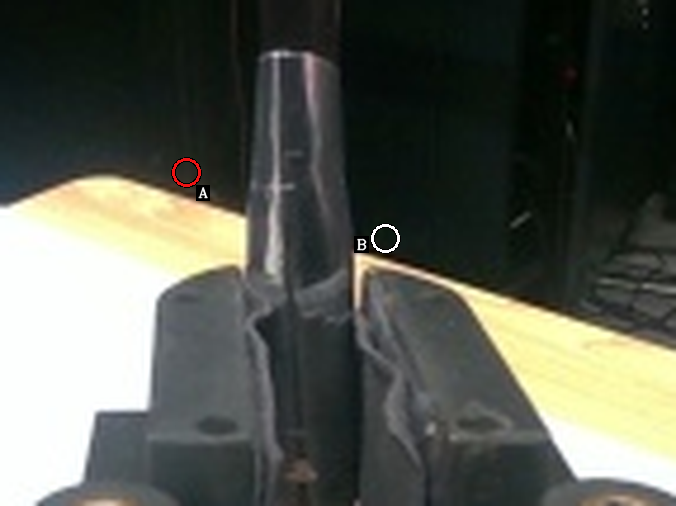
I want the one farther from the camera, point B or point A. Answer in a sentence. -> My answer is point B.
